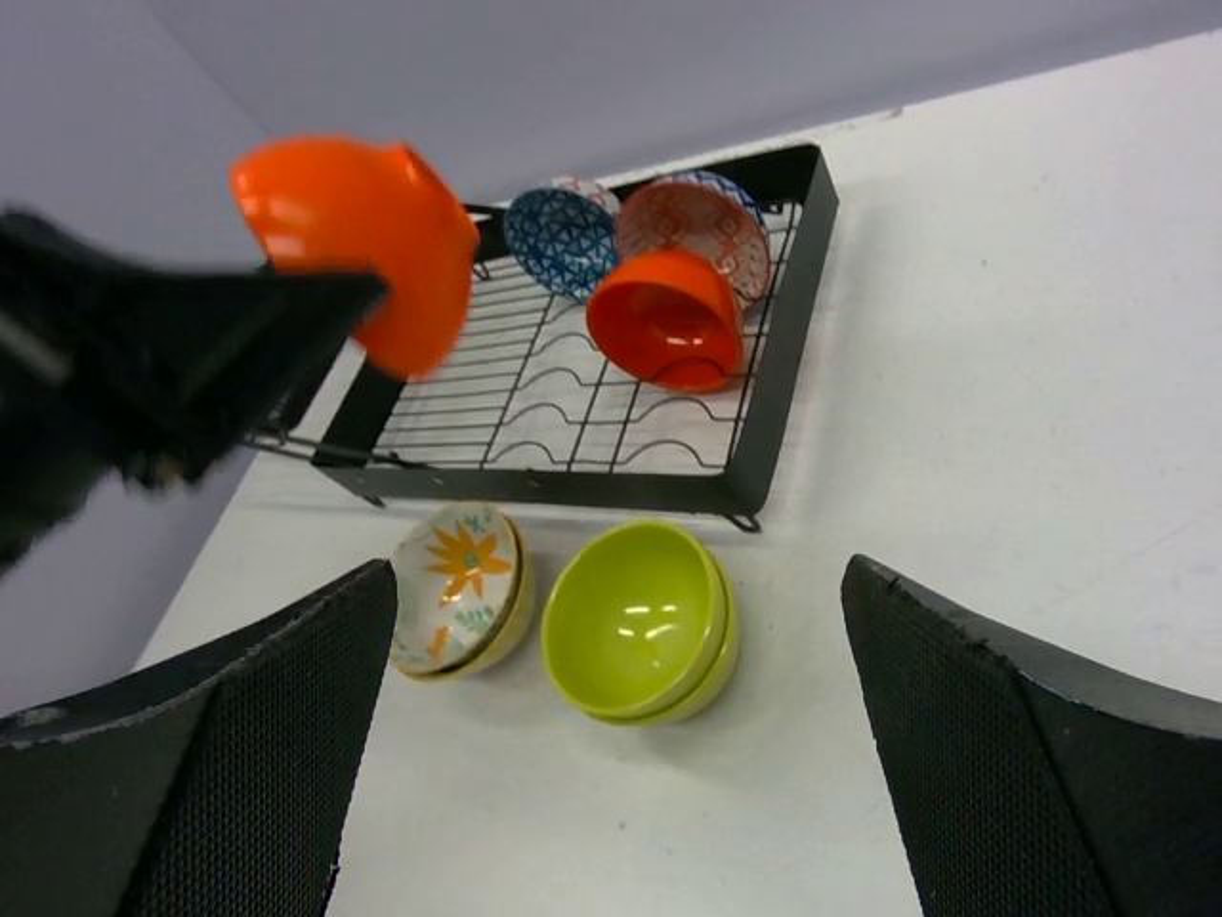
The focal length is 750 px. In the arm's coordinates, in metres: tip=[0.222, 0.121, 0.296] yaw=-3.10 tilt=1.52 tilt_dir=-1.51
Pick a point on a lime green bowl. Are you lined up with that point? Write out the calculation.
Lime green bowl: pixel (634, 616)
Where the gripper would land, going straight down: (920, 827)
Gap right in the image ≈ -0.132 m
Gap up in the image ≈ 0.126 m
Image right, in the arm's axes = (cos(yaw), sin(yaw)) = (cos(-3.10), sin(-3.10)) = (-0.999, -0.042)
Image up, in the arm's axes = (-sin(yaw), cos(yaw)) = (0.042, -0.999)
Move = gap right * image right + gap up * image up = -0.132 * (-0.999, -0.042) + 0.126 * (0.042, -0.999) = (0.137, -0.120) m
Goal = tip + move = (0.222, 0.121) + (0.137, -0.120) = (0.359, 0.001) m
Length of the move = sqrt(0.137^2 + (-0.120)^2) = 0.182 m
Lined up (within 0.02 m)? 0.182 >= 0.02, so no
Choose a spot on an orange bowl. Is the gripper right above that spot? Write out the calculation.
Orange bowl: pixel (663, 316)
Where the gripper would land, going straight down: (920, 827)
Gap right in the image ≈ -0.090 m
Gap up in the image ≈ 0.338 m
Image right, in the arm's axes = (cos(yaw), sin(yaw)) = (cos(-3.10), sin(-3.10)) = (-0.999, -0.042)
Image up, in the arm's axes = (-sin(yaw), cos(yaw)) = (0.042, -0.999)
Move = gap right * image right + gap up * image up = -0.090 * (-0.999, -0.042) + 0.338 * (0.042, -0.999) = (0.104, -0.334) m
Goal = tip + move = (0.222, 0.121) + (0.104, -0.334) = (0.326, -0.213) m
Length of the move = sqrt(0.104^2 + (-0.334)^2) = 0.350 m
Lined up (within 0.02 m)? 0.350 >= 0.02, so no
